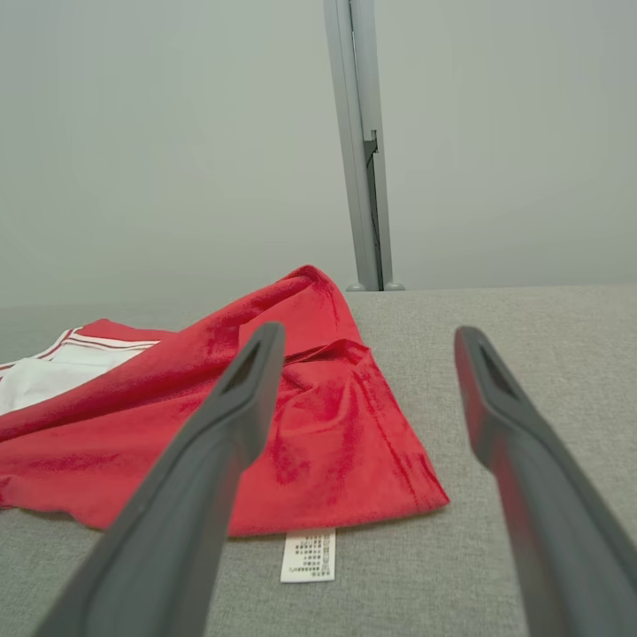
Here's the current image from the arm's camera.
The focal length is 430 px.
Which one is farther, camera-wise: the garment at pixel [36, 432] or the label at pixel [308, 551]? Use a full sentence.
=> Of the garment at pixel [36, 432] and the label at pixel [308, 551], the one with the larger depth is the garment.
Jaw opening for the label at pixel [308, 551], in cm? Use a full sentence.
=> The true width of the label at pixel [308, 551] is 2.4 cm.
Find the real distance, not the image one, between the label at pixel [308, 551] and the garment at pixel [36, 432]. Answer in cm. Use a full sentence.
=> The garment at pixel [36, 432] lies at a distance from the label at pixel [308, 551] of about 20.6 cm.
